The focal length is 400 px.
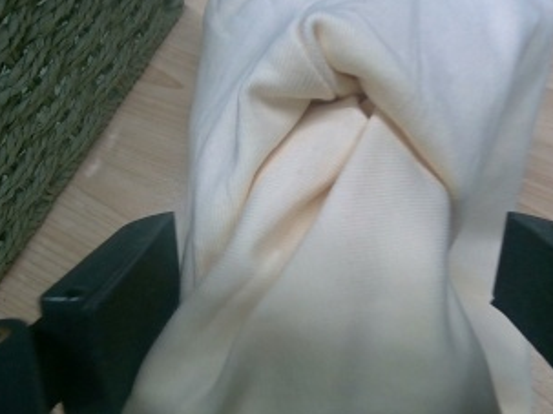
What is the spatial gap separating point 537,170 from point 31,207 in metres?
0.207

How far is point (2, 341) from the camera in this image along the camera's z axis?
58 millimetres

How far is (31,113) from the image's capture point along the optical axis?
0.134 m

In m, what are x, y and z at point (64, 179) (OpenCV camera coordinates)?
(-0.084, -0.011, 0.163)

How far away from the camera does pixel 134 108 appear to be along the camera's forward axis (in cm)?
17.9

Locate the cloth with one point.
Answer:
[356, 214]

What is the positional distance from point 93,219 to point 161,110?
0.055m

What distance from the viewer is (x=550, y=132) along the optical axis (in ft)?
0.567

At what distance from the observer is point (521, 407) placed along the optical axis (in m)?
0.115

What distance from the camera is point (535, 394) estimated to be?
0.458 ft

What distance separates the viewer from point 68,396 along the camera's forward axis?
0.214ft

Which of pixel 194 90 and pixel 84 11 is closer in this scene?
pixel 84 11

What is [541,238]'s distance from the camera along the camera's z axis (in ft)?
0.249

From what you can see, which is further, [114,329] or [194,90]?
[194,90]

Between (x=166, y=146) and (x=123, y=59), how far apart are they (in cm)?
3.8

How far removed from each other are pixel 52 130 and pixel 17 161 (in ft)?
0.053

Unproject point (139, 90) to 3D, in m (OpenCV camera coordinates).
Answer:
(-0.061, -0.052, 0.181)

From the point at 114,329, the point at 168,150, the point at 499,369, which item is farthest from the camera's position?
the point at 168,150

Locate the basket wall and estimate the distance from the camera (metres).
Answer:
[0,104], 0.121 metres
